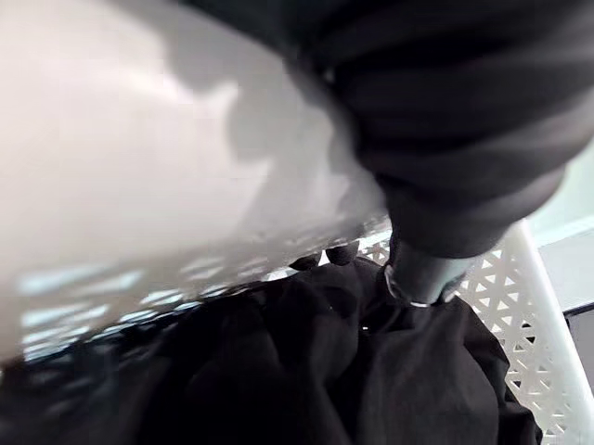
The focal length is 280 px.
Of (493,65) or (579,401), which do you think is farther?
(579,401)

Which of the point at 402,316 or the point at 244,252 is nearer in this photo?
the point at 244,252

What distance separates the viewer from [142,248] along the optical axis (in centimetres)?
4.4

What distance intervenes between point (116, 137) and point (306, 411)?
72 millimetres

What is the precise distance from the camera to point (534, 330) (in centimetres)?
17.9

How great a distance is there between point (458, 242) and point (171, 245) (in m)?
0.059

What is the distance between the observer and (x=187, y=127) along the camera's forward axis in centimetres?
4.3

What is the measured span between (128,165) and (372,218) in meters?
0.060

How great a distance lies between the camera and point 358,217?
0.080 m

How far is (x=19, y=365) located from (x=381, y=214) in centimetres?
11.0

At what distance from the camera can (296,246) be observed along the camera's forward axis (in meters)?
0.077

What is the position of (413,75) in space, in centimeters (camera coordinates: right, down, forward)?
(1.6, -2.3, 4.1)

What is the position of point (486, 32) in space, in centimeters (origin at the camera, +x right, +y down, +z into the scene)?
(2.3, -2.5, 3.5)

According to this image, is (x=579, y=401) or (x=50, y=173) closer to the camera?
(x=50, y=173)

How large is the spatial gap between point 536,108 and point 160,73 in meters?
0.055

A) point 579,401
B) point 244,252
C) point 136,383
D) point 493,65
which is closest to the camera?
point 493,65

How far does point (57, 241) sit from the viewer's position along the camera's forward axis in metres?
0.039

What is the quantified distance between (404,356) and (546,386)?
0.132 m

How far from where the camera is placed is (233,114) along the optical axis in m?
0.045

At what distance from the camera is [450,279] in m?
0.076

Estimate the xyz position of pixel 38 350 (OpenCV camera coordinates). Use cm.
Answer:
(-7.3, 3.3, 7.7)

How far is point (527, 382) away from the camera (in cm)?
17.0

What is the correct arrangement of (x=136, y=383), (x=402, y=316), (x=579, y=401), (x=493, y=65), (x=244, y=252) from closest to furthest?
(x=493, y=65) < (x=244, y=252) < (x=136, y=383) < (x=402, y=316) < (x=579, y=401)
